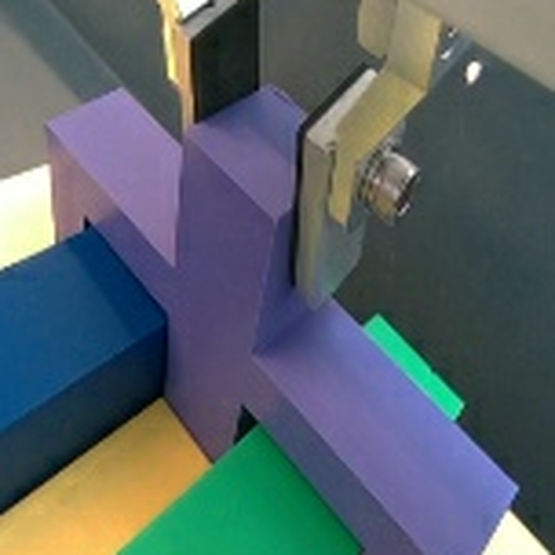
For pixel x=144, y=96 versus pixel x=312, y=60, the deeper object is pixel x=144, y=96.
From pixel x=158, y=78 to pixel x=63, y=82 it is 62 mm.
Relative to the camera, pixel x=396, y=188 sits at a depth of 110 mm.
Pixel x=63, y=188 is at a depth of 189 mm.
